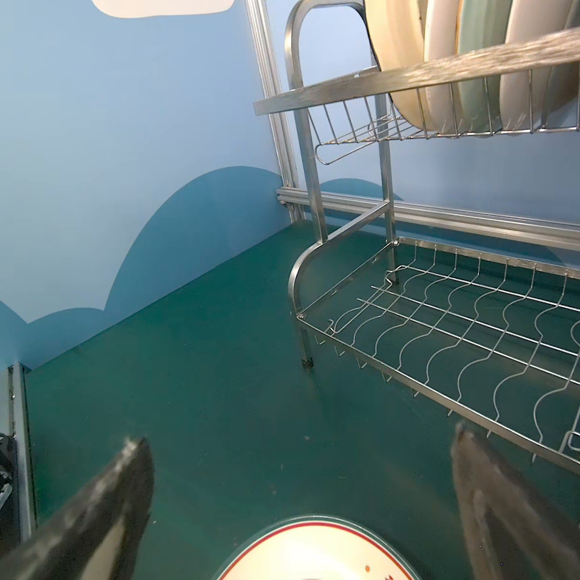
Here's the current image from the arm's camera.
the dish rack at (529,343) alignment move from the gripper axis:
right 30.2 centimetres / down 17.6 centimetres
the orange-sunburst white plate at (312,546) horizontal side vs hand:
right
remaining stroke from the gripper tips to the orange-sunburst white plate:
9.2 centimetres
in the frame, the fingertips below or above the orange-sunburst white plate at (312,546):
above
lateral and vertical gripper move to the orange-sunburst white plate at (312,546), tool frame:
right 1.7 centimetres / down 24.2 centimetres
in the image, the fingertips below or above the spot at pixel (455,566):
above
